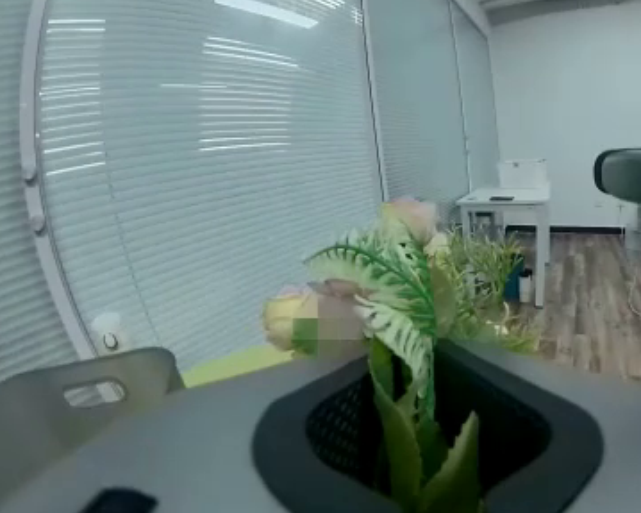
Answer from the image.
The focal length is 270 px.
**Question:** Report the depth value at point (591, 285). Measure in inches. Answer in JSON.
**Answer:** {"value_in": 53.8}

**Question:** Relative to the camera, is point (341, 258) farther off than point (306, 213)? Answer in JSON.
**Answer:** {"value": false}

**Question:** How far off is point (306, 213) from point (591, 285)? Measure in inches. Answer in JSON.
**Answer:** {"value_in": 83.9}

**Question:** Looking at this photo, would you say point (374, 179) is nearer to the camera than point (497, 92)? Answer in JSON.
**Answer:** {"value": true}

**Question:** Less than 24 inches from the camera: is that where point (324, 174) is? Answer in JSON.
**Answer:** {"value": false}

